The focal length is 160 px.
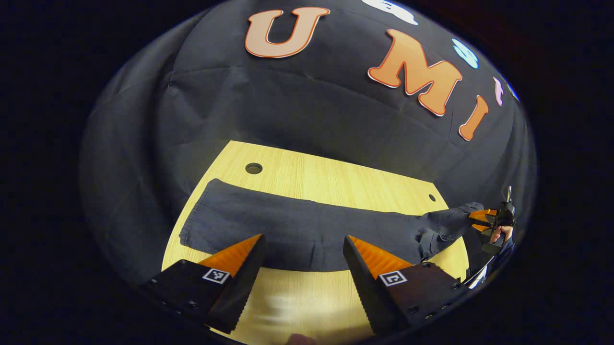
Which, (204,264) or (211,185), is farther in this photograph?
(211,185)

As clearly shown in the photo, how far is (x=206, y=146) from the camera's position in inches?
24.31

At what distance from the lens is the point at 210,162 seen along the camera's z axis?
0.678 meters

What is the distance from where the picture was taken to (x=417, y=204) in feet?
1.722

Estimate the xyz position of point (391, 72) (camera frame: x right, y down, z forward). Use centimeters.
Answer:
(24.6, -33.9, 29.7)

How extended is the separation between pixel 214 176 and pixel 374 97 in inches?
22.18

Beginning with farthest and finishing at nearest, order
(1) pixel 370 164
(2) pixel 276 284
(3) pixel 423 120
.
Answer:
(1) pixel 370 164 > (3) pixel 423 120 > (2) pixel 276 284

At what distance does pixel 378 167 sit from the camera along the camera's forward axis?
63.5 centimetres

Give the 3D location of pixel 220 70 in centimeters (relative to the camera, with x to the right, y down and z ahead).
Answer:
(-29.7, -41.3, 34.9)

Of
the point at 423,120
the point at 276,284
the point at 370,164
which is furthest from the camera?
the point at 370,164

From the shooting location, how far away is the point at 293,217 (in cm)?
37.1

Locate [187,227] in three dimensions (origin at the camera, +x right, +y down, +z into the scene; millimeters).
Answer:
(-270, 136, 251)

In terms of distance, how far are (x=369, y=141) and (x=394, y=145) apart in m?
0.103

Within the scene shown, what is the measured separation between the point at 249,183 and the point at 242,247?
13.41 inches

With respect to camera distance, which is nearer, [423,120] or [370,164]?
[423,120]

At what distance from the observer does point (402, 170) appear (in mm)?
605

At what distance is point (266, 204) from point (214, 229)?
0.153 metres

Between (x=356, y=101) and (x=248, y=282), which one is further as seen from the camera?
(x=356, y=101)

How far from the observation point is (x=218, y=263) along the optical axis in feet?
0.263

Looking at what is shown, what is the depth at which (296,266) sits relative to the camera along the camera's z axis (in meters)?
0.268

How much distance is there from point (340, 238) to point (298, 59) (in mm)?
590

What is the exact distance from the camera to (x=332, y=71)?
1.162 ft

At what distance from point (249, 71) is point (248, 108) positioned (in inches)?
6.49
